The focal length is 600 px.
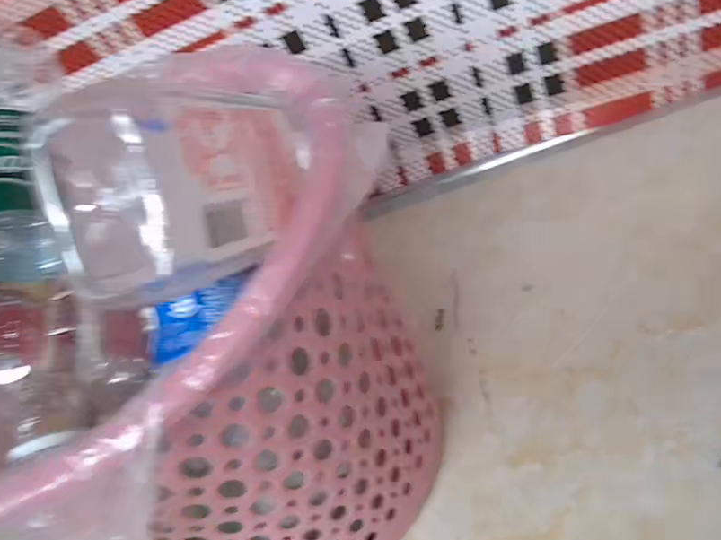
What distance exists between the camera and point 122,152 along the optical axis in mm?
252

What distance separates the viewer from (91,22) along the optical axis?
0.542 metres

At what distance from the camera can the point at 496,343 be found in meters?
0.487

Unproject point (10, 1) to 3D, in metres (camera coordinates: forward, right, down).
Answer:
(0.528, -0.288, -0.209)

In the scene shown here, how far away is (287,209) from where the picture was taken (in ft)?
0.851

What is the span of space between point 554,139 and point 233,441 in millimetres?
480

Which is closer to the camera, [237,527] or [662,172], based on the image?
[237,527]

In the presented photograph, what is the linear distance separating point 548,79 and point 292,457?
44.0 centimetres

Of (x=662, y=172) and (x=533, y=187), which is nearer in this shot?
(x=662, y=172)

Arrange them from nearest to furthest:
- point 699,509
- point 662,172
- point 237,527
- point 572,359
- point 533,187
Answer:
point 237,527, point 699,509, point 572,359, point 662,172, point 533,187

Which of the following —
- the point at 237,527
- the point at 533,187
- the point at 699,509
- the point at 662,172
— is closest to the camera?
the point at 237,527

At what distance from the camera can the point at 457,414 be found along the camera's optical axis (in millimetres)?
463

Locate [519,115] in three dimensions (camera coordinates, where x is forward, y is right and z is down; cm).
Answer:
(60.5, 16.6, -14.8)

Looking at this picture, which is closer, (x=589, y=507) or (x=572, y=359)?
(x=589, y=507)

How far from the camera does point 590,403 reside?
424mm

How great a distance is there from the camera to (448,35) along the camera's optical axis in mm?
549

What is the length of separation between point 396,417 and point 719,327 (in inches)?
9.67

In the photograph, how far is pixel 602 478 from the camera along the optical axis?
39.1 centimetres

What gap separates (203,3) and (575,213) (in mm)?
369

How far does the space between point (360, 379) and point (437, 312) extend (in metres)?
0.219

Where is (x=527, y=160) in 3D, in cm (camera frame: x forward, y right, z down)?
(60.5, 17.4, -10.5)

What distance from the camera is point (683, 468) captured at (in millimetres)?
372

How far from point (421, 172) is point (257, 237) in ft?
1.380
